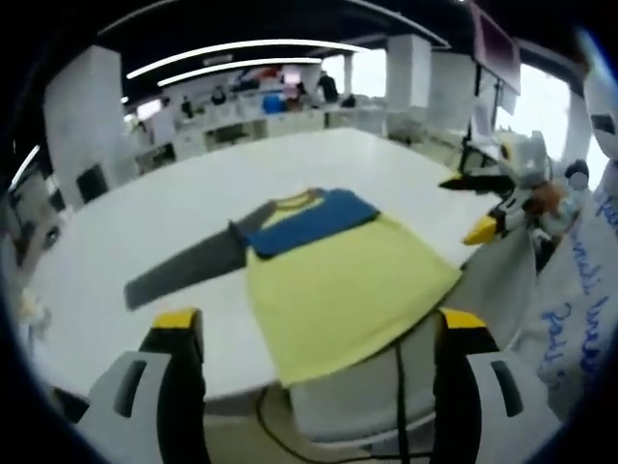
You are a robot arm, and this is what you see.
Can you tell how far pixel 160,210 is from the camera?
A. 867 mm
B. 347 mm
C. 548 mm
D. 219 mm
C. 548 mm
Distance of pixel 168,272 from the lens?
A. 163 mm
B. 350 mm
B. 350 mm
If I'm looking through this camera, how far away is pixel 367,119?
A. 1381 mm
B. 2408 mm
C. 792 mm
B. 2408 mm
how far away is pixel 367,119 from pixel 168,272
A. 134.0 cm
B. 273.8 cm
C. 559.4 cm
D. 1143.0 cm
B. 273.8 cm
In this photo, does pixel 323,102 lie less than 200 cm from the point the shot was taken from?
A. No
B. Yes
A. No
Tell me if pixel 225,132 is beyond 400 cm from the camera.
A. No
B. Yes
A. No
